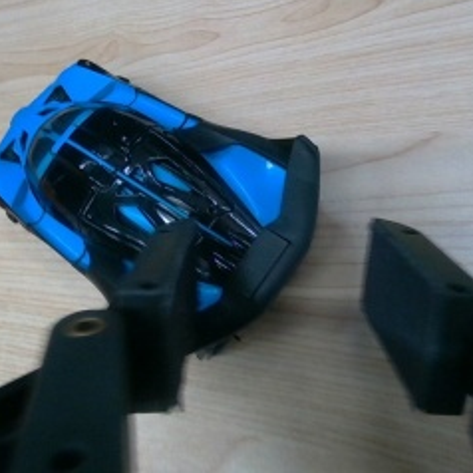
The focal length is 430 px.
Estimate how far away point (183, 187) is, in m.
0.108
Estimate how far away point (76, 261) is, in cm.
12.5
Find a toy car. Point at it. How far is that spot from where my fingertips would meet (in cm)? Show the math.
Where the fingertips would meet: pixel (273, 259), depth ~ 11.2 cm
Toy car: pixel (110, 165), depth ~ 12.5 cm
Forward = object depth - fingertip depth = 12.5 - 11.2 = 1.3 cm
Right of the fingertips ~ -4.6 cm
Down from the fingertips ~ -2.6 cm
Total distance = sqrt(forward**2 + right**2 + down**2) = sqrt(1.3**2 + (-4.6)**2 + (-2.6)**2) = 5.4 cm
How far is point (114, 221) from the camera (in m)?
0.119
